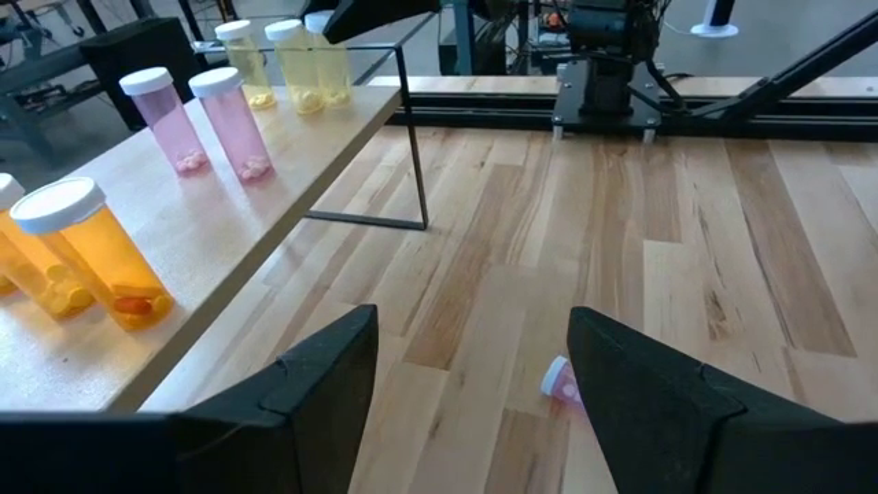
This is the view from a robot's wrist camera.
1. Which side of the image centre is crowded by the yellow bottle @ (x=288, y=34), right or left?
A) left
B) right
A) left
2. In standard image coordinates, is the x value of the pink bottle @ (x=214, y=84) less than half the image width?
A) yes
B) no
A) yes
